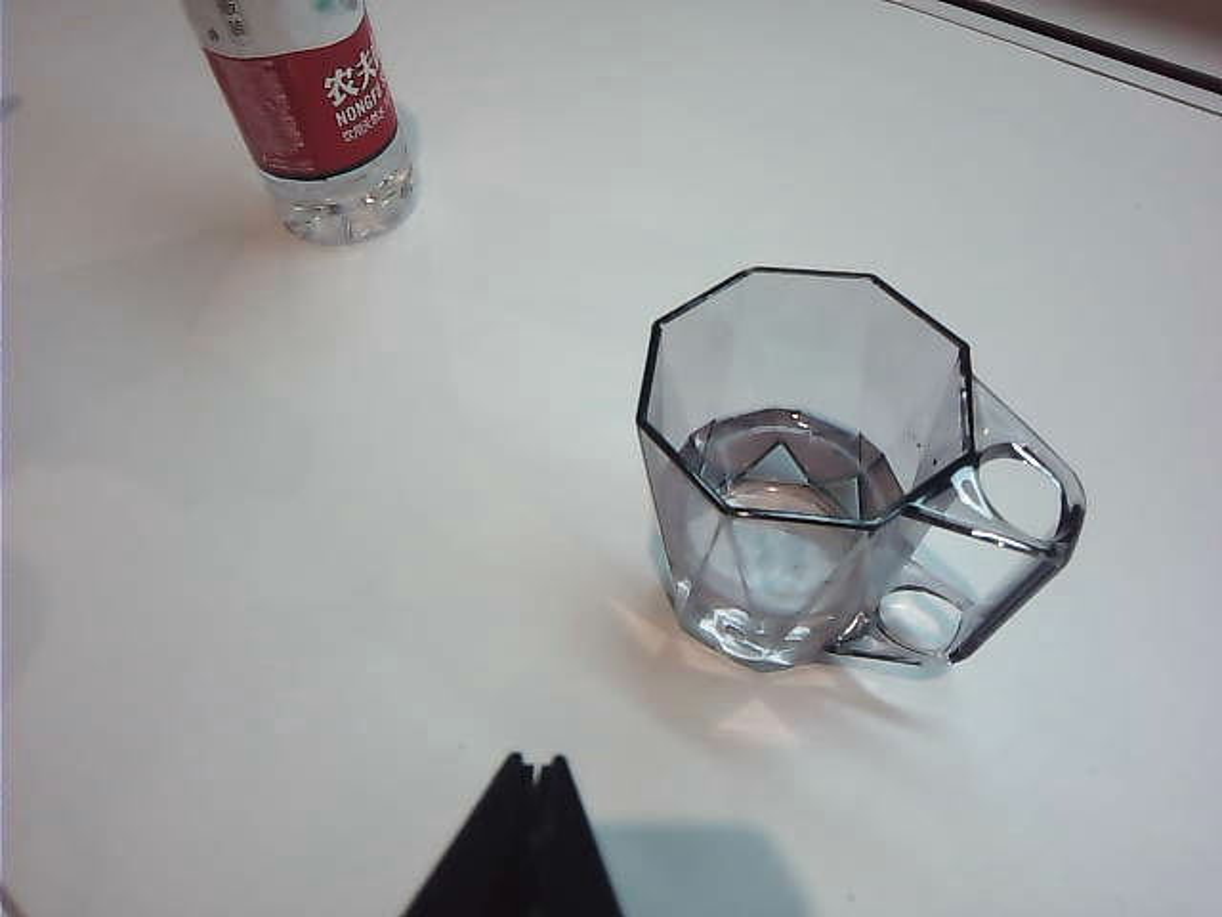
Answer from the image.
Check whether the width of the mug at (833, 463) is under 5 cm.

no

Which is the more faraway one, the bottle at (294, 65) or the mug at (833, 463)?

The bottle is deeper.

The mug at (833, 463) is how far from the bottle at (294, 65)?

roughly 24.2 cm

